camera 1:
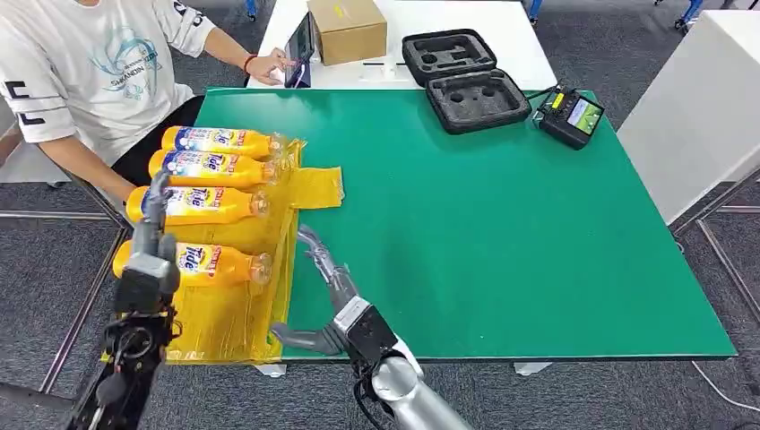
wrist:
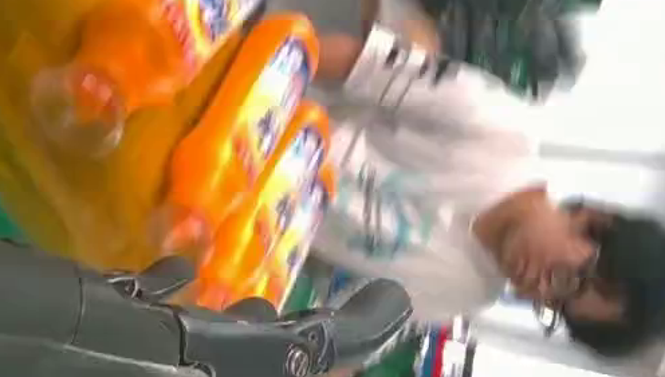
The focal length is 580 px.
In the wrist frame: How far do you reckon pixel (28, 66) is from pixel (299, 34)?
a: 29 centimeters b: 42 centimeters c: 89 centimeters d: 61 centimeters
a: 29 centimeters
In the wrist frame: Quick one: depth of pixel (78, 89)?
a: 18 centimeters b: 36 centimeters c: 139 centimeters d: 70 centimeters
b: 36 centimeters
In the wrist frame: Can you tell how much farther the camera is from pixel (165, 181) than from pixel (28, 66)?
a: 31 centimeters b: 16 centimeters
b: 16 centimeters
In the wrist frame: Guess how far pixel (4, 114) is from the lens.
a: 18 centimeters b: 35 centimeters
b: 35 centimeters
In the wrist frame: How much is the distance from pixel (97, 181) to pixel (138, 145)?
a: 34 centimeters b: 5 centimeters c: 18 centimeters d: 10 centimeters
b: 5 centimeters
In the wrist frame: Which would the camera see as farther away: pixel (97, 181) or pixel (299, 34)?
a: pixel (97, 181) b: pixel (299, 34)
b: pixel (299, 34)
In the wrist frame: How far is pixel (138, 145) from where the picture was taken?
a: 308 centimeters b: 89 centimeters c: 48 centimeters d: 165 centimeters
c: 48 centimeters
